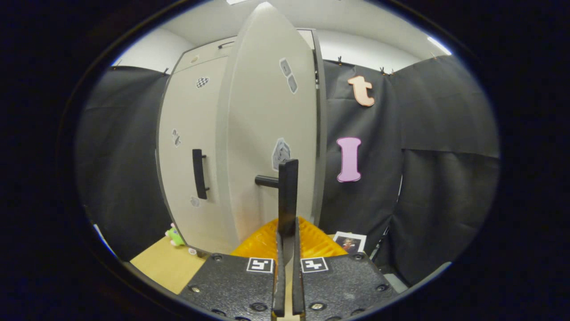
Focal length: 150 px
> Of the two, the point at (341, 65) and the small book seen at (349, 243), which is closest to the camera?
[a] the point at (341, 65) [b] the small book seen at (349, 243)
[b]
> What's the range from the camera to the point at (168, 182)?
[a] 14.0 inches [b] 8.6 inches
[a]
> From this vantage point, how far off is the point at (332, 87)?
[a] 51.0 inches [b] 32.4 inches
[b]
